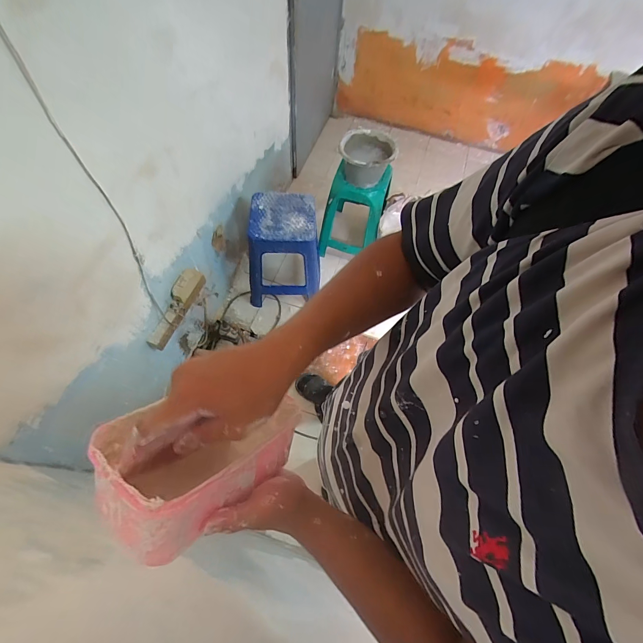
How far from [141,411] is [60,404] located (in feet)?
2.68

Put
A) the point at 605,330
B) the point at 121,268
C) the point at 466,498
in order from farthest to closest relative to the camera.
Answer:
the point at 121,268, the point at 466,498, the point at 605,330

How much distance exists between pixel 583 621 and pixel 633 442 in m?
0.08

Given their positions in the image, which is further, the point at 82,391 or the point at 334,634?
the point at 82,391

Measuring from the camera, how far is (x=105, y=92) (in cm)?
111.6

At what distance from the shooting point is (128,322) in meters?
1.07

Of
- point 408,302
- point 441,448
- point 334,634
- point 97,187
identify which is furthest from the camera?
point 97,187

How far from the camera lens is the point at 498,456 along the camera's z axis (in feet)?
0.65

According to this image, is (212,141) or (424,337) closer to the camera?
(424,337)

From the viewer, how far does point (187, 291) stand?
1.25 meters

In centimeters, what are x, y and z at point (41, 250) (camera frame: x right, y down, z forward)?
(-64.4, -16.4, 76.4)

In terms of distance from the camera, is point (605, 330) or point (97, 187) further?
point (97, 187)

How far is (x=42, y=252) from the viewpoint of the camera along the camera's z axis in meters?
0.77

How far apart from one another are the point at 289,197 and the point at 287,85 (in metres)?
0.49

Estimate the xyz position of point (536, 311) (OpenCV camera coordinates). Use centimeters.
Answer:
(12.8, -0.6, 19.8)

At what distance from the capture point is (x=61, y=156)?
690 millimetres

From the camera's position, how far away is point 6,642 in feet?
0.87

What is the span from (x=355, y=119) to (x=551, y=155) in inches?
102.38

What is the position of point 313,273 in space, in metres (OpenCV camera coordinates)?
(-0.037, -0.215, 1.491)

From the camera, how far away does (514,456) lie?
18.9cm

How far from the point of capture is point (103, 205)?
815 millimetres

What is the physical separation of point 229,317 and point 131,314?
568 millimetres

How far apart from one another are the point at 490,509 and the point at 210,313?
149.6cm
